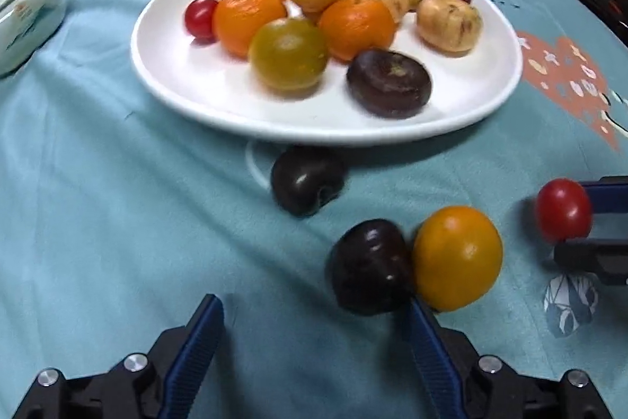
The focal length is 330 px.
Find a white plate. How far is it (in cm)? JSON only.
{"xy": [227, 89], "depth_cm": 16.7}
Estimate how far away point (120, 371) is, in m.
0.07
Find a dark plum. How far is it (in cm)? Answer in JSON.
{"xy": [368, 264], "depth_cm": 11.2}
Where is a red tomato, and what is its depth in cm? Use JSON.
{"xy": [564, 208], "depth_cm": 10.9}
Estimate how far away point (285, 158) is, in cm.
13.6
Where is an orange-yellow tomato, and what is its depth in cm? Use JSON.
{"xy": [458, 263], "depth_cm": 11.0}
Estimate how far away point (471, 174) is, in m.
0.15
